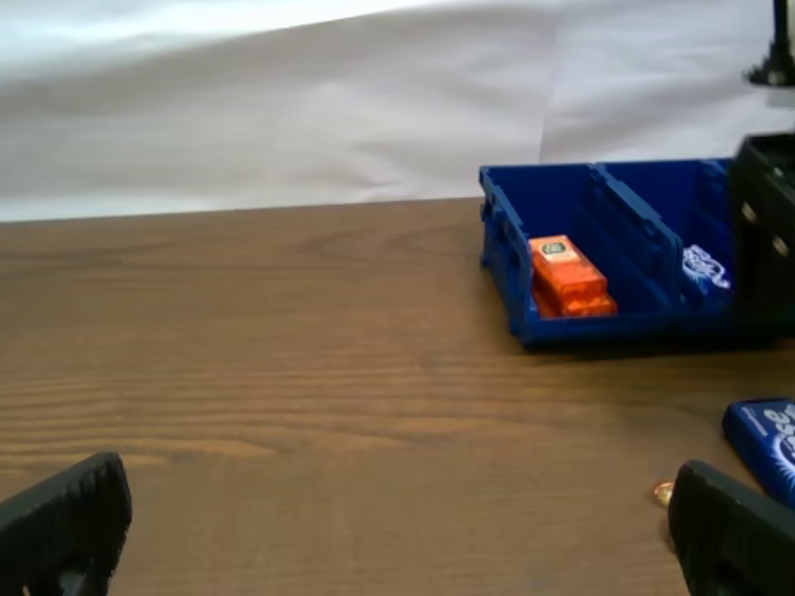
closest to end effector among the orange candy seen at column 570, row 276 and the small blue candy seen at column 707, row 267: The orange candy.
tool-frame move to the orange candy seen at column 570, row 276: Right 11.0 cm, then down 9.7 cm, then forward 29.4 cm.
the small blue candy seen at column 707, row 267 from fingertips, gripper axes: Right 22.7 cm, then down 10.8 cm, then forward 34.0 cm.
